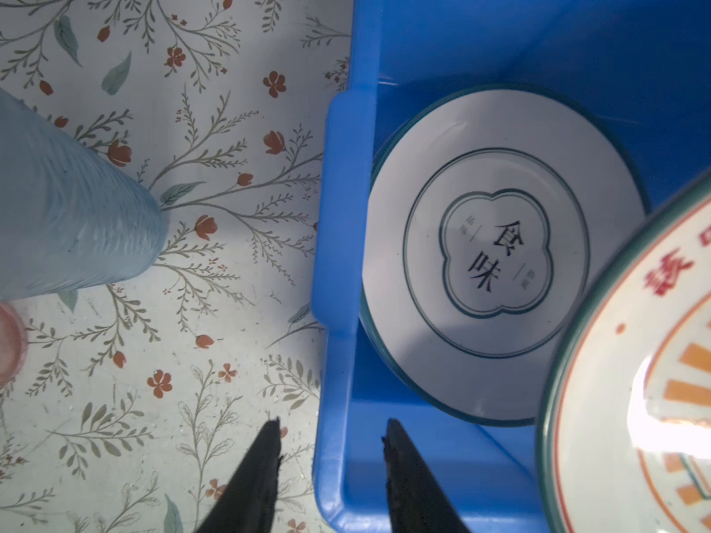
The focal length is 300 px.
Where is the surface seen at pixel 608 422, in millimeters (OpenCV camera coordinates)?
(89, 52, 114)

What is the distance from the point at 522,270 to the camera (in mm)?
213

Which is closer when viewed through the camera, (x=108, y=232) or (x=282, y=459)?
(x=108, y=232)

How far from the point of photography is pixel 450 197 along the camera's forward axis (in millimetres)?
203

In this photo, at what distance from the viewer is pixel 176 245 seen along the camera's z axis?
0.656ft

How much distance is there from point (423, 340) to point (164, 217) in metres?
0.19

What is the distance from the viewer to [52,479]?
183mm

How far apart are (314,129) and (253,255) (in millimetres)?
96

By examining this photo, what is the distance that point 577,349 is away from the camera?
103 mm

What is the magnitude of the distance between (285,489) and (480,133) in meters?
0.26

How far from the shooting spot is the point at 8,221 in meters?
0.08

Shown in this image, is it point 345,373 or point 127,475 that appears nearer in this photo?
point 345,373

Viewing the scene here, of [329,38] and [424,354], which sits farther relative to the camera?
[329,38]

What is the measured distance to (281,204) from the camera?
0.697 ft

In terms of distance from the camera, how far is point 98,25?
0.19 meters

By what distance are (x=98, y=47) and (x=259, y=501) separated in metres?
0.28

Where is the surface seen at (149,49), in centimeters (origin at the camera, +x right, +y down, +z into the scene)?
(-14.5, -14.2, 19.8)
